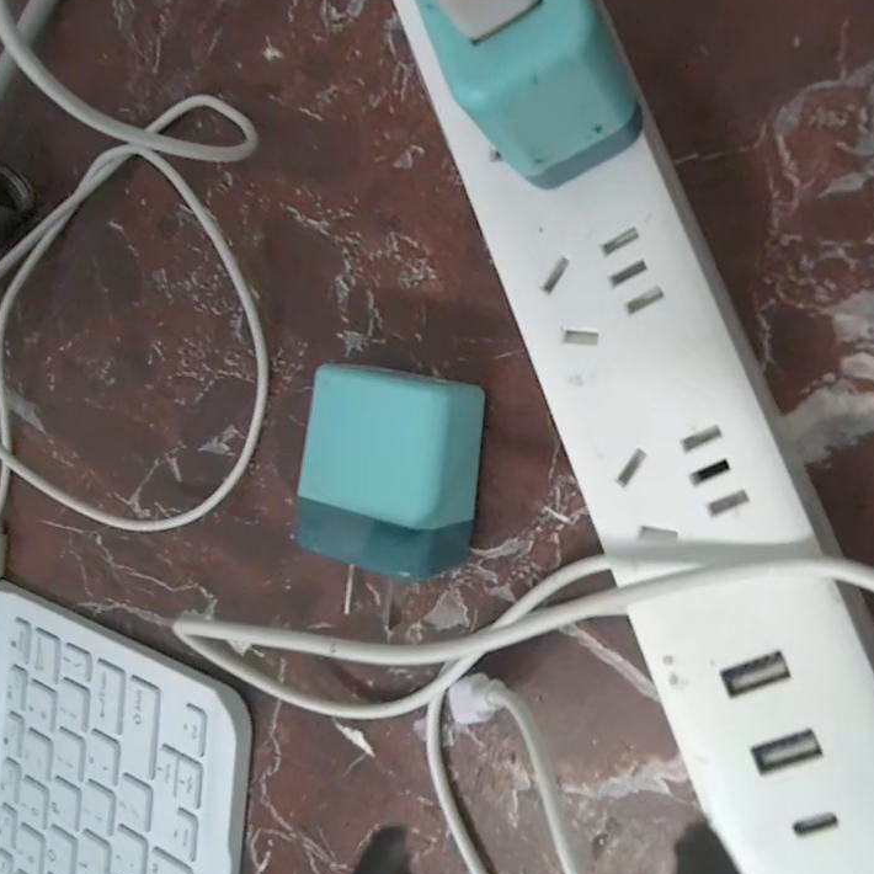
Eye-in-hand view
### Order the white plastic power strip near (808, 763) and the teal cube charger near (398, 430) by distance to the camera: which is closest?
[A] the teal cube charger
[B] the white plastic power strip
B

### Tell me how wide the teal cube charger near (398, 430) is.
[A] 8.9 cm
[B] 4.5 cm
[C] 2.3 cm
B

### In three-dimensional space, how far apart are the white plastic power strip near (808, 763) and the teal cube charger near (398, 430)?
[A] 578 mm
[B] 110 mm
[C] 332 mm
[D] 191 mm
B

